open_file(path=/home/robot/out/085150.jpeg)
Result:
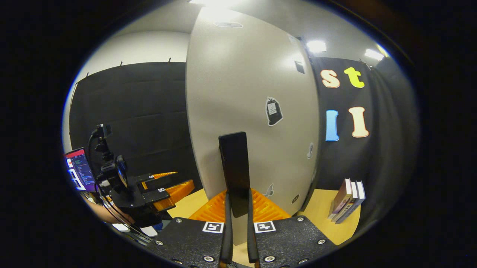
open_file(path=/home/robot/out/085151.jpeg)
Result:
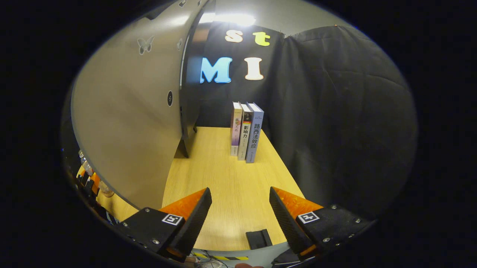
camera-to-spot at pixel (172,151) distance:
11.3 in
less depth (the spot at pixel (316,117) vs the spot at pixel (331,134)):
the spot at pixel (331,134)
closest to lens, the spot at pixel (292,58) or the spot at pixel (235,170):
the spot at pixel (235,170)
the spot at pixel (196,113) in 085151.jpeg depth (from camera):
22.8 in
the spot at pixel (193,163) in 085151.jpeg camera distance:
17.8 in
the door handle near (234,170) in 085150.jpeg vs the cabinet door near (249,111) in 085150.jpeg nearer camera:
the door handle
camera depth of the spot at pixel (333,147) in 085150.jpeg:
27.0 in
